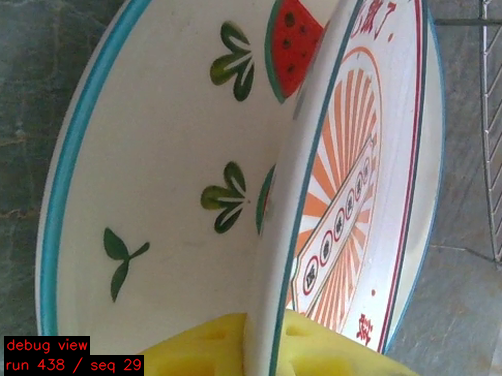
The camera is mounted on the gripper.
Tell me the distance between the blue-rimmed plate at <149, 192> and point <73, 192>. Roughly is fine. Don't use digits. Three centimetres.
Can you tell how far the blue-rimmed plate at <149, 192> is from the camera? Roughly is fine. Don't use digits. Ten centimetres.
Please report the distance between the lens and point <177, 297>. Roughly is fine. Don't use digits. Twelve centimetres.
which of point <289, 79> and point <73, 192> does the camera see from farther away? Point <289, 79>.
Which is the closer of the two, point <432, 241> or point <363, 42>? Point <363, 42>.
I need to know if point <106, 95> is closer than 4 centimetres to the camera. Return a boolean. False
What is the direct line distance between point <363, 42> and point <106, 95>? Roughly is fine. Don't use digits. Eight centimetres.
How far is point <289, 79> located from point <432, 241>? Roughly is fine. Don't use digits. Twenty-two centimetres.
